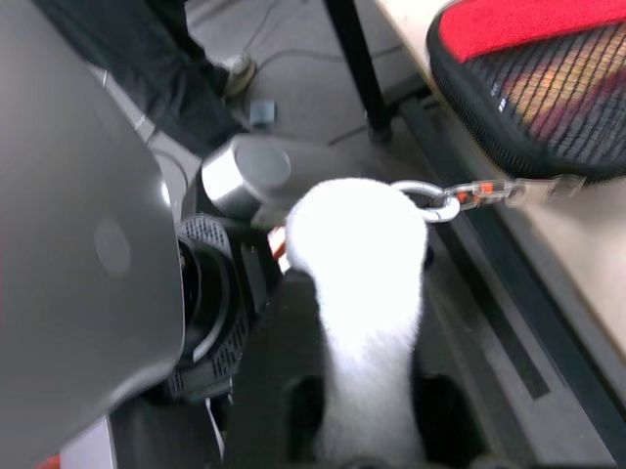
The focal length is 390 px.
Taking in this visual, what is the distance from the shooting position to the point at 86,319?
7.7 centimetres

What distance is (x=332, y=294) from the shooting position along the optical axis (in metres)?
0.069

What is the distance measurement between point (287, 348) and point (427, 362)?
0.075 feet

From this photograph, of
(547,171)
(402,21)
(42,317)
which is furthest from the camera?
(402,21)

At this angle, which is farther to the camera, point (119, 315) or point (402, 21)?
point (402, 21)

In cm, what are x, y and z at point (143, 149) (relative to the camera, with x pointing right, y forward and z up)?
(-5.0, 11.5, 2.6)

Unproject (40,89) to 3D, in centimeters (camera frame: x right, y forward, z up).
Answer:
(-5.9, 8.3, 3.2)

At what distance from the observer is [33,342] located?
6.6 centimetres

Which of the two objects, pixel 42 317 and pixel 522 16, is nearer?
pixel 42 317

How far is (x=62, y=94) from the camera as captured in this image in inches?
3.49

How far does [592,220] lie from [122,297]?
0.622 feet

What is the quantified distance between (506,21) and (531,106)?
0.048 metres

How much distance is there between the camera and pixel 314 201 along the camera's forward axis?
7.9 centimetres

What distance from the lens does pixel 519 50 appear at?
183mm

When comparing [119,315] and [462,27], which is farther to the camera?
[462,27]

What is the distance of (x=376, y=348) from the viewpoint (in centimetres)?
6.4

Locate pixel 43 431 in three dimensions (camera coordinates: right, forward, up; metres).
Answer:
(-0.049, 0.070, -0.037)

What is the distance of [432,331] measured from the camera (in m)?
0.064

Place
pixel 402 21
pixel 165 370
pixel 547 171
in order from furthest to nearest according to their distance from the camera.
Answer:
pixel 402 21 → pixel 547 171 → pixel 165 370

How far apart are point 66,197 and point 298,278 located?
5.3 cm

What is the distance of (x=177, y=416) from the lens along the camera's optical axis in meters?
0.151

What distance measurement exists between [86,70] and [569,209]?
0.643ft
